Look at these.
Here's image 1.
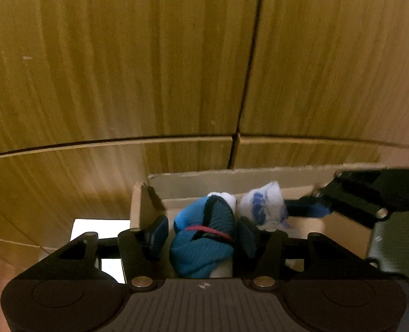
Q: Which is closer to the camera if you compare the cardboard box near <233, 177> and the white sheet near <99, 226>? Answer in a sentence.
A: It looks like the cardboard box is nearer.
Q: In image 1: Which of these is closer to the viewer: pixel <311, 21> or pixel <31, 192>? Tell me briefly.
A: Going with pixel <311, 21>.
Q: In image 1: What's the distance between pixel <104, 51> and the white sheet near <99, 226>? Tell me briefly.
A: Best guess: 17 cm.
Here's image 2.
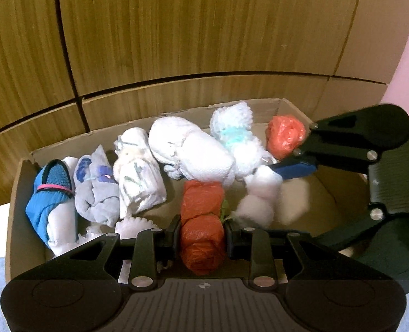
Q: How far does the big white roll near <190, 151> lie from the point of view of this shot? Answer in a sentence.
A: The big white roll near <190, 151> sits about 16 cm away.
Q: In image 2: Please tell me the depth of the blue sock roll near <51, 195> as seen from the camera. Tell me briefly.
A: Around 13 cm.
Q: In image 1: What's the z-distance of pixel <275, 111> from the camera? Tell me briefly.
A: Depth: 12 cm.
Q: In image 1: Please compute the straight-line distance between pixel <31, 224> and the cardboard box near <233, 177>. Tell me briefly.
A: About 29 cm apart.
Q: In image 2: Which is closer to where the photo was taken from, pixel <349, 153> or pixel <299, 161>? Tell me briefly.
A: Going with pixel <349, 153>.
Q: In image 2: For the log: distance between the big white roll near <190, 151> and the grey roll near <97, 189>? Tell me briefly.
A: approx 8 cm
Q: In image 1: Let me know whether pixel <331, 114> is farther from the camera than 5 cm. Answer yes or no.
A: yes
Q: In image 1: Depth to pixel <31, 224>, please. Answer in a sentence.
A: That's 21 cm.
